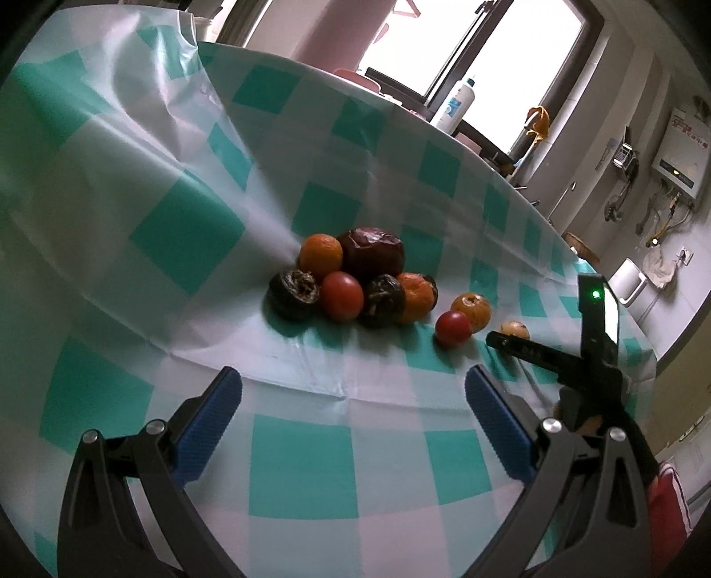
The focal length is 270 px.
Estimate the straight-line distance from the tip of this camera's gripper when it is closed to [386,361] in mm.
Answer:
80

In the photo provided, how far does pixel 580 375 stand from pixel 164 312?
29.7cm

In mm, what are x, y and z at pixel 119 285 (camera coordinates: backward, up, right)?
(-93, 3, -111)

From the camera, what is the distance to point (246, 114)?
215 millimetres

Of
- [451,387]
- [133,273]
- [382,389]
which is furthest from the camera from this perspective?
[451,387]

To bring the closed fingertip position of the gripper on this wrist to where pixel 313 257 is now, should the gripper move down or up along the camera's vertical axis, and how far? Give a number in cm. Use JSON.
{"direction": "up", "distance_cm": 6.2}

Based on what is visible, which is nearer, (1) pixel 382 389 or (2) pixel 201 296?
(2) pixel 201 296

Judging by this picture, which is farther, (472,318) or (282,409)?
(472,318)

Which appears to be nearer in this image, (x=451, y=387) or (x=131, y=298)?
(x=131, y=298)

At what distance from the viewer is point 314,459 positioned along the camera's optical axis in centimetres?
12.4

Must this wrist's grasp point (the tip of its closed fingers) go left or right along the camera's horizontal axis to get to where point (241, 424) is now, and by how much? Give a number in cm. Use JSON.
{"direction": "left", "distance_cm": 5.8}

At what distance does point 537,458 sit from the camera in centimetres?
5.4

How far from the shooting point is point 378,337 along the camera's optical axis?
0.222 meters

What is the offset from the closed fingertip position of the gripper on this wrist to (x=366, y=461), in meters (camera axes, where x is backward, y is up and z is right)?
(-0.005, -0.062, 0.007)

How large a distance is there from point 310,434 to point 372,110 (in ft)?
1.004

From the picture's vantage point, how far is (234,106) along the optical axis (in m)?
0.209

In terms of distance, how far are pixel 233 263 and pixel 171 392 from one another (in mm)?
86

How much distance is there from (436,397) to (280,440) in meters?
0.127

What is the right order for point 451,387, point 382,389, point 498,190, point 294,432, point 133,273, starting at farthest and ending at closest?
1. point 498,190
2. point 451,387
3. point 382,389
4. point 294,432
5. point 133,273

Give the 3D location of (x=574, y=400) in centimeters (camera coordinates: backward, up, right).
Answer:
(-16.9, -9.6, 19.3)

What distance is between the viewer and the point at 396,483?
0.429 feet

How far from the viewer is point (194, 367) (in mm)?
128

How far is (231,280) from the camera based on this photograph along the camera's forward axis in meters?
0.161

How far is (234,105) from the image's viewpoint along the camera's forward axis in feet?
0.685

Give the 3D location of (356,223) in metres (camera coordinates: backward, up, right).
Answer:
(-0.266, 0.068, 0.001)

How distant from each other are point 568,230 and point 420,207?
1.174 meters

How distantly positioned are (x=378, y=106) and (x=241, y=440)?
327 millimetres
